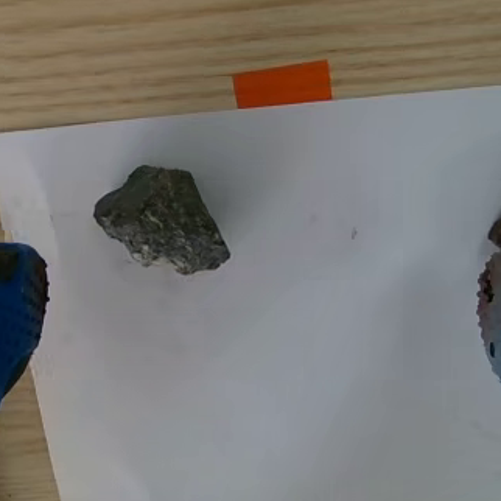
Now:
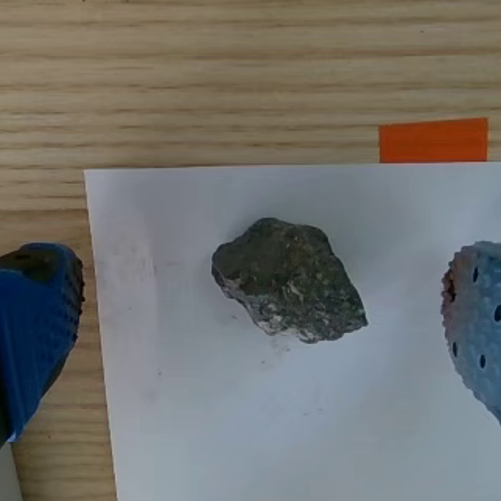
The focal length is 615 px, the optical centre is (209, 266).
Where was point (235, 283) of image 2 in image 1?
[108, 220]
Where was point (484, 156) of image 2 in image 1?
[329, 95]
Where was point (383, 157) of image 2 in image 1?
[240, 103]
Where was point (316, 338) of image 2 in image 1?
[188, 267]
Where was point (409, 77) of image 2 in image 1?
[250, 28]
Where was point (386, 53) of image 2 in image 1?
[227, 9]
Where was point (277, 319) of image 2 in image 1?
[146, 249]
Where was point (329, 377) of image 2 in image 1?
[221, 313]
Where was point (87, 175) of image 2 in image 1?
out of view
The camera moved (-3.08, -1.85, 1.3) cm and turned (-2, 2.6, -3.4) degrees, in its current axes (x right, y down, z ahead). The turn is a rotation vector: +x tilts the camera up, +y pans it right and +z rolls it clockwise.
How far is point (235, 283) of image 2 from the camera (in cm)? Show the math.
In image 1: (108, 220)
Lens distortion: small
Corrected for the turn = (108, 220) rotated by (2, -2.6, 3.4) degrees = (82, 191)
Parallax in x = 82 − 235 = -153 px
Pixels from centre = 82 − 209 = -127 px
Depth = (focal length × move right − pixels from centre × move ahead) ÷ parallax = (615 × (-3.08) − (-127) × 1.3) ÷ (-153) = (-1894.2 − (-165.1)) ÷ (-153) = -1729.1 ÷ (-153) = 11.3 cm
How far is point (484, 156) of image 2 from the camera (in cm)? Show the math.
In image 1: (329, 95)
Lens distortion: small
Corrected for the turn = (329, 95) rotated by (2, -2.6, 3.4) degrees = (312, 80)
Parallax in x = 312 − 484 = -172 px
Pixels from centre = 312 − 209 = 103 px
Depth = (focal length × move right − pixels from centre × move ahead) ÷ parallax = (615 × (-3.08) − 103 × 1.3) ÷ (-172) = (-1894.2 − 133.9) ÷ (-172) = -2028.1 ÷ (-172) = 11.8 cm
